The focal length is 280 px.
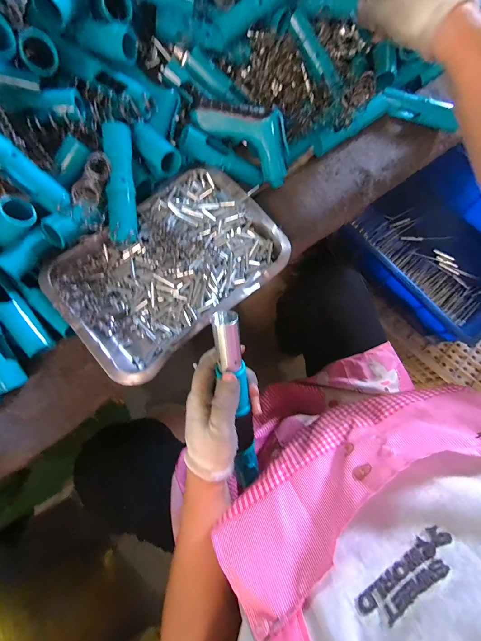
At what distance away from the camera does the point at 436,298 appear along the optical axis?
678 millimetres

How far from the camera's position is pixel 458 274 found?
68.4 centimetres

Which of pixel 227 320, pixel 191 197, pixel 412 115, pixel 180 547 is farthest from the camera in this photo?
pixel 412 115

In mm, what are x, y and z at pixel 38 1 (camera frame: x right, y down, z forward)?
(-200, -316, 282)

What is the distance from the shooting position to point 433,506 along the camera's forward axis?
19.1cm

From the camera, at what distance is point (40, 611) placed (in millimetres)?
589

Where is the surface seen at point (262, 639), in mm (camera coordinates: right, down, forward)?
(15, 216, 193)

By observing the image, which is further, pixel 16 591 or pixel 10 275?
pixel 16 591

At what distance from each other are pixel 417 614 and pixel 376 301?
24.73 inches

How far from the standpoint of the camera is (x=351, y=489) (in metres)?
0.214

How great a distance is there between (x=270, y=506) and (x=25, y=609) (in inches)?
26.80

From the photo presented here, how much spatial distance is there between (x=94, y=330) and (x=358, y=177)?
39.9cm

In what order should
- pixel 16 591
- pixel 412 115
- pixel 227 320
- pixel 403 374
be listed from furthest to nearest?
pixel 16 591 > pixel 403 374 > pixel 412 115 > pixel 227 320

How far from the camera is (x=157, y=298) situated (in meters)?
0.337

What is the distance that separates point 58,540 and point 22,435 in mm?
555

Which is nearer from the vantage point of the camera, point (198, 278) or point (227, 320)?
point (227, 320)

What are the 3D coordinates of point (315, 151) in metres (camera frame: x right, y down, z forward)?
(0.109, -0.246, 0.414)

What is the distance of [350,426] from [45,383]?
334 mm

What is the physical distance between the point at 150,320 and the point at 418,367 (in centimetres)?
68.6

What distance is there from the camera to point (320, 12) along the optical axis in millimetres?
392

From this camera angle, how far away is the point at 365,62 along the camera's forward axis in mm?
446

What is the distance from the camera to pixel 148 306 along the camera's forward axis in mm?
338

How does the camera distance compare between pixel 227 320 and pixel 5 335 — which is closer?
pixel 227 320
